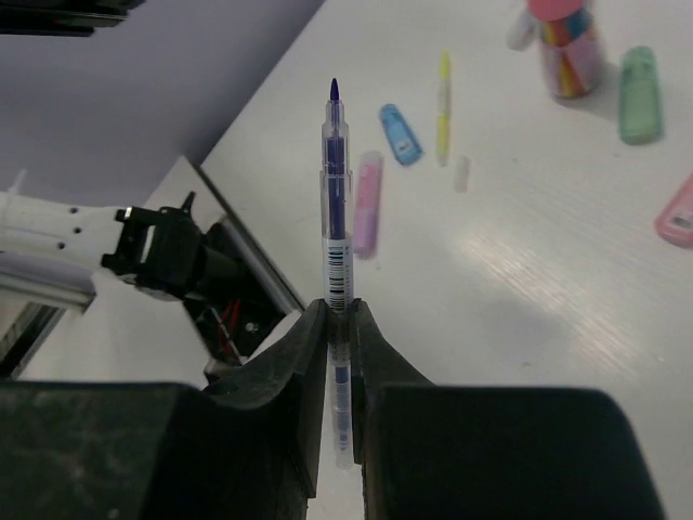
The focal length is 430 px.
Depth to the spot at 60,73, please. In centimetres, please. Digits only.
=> 54.7
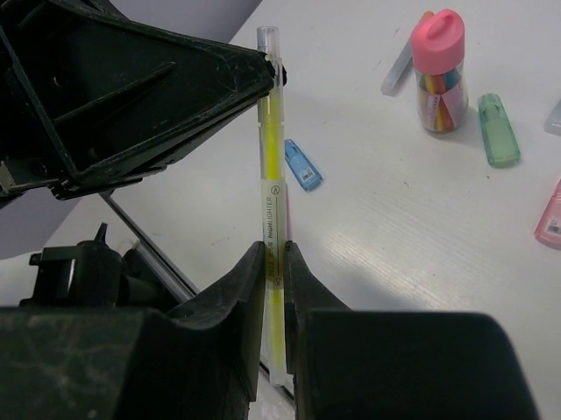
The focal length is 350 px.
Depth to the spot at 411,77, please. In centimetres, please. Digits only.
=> 41.9
